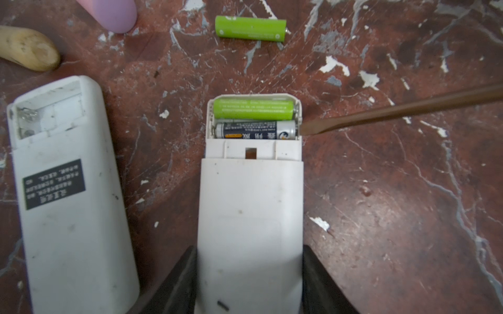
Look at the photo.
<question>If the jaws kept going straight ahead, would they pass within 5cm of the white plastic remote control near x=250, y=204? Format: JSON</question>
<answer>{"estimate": true}</answer>
